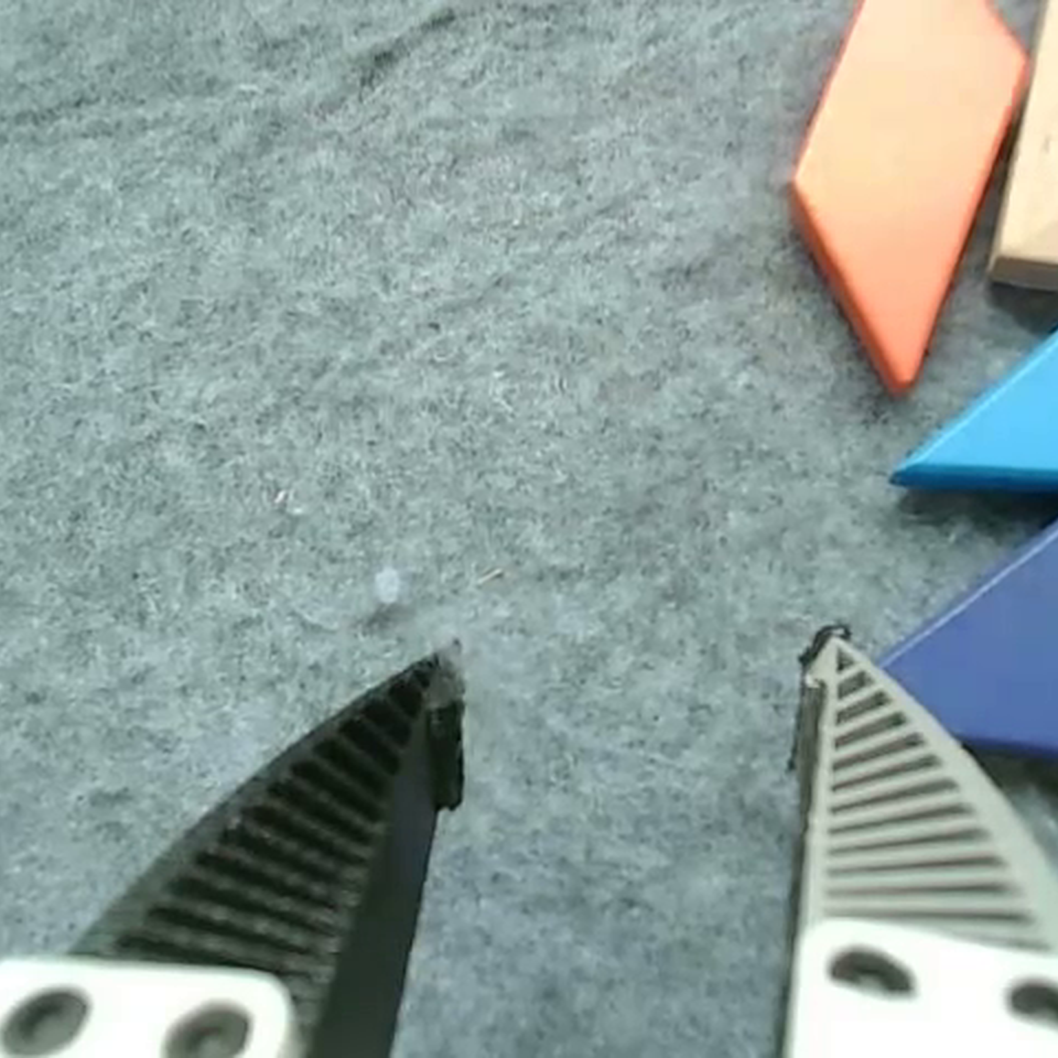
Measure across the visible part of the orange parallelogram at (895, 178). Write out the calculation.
True span ≈ 2.5 cm
Opposite edges: (801, 143), (974, 208)
Span in the image = √((974 - 801)² + (208 - 143)²) = 185 px
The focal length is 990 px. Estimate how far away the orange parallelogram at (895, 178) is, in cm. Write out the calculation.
Depth = focal length · true span / span in the image = 990 · 2.5 / 185 = 13.4 cm
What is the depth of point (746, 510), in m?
0.15
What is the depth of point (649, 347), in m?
0.15
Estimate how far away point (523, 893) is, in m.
0.14
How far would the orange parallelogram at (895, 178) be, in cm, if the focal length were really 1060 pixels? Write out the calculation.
Depth = focal length · true span / span in the image = 1060 · 2.5 / 185 = 14.3 cm
